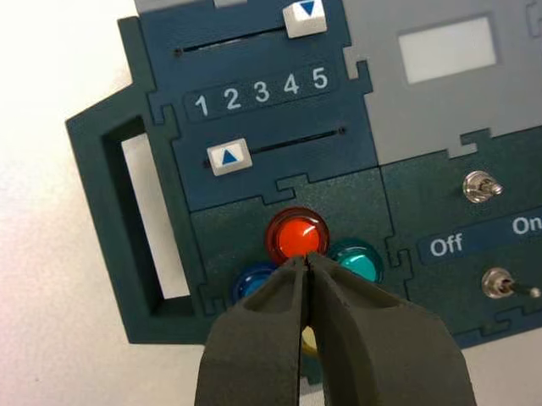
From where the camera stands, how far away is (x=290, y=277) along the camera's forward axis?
0.365ft

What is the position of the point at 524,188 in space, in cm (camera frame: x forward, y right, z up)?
(19.1, 13.6, 0.8)

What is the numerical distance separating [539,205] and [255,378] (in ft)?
0.643

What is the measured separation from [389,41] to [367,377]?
167mm

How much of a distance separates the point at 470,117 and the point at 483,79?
0.068 feet

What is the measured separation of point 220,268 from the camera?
18.6 cm

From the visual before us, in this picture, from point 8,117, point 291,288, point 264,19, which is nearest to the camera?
point 291,288

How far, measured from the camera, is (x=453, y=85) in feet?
0.612

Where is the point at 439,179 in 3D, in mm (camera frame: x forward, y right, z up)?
(189, 88, 12)

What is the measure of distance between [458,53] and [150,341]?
8.53 inches

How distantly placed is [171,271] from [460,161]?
0.666 feet

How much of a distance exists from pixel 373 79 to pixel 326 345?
134 millimetres

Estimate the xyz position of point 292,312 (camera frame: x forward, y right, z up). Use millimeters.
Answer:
(88, 5, -26)

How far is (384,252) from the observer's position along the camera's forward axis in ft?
0.624

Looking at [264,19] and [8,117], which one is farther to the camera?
[8,117]

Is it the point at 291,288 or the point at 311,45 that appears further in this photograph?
the point at 311,45

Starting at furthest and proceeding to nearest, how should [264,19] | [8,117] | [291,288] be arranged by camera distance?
1. [8,117]
2. [264,19]
3. [291,288]

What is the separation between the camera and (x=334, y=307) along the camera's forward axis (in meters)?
0.096

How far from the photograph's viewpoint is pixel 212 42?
0.179 m

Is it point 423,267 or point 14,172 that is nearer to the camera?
point 423,267

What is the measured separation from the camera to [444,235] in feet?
0.627

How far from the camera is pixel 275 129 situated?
0.183 m

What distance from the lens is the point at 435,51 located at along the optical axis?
185 mm
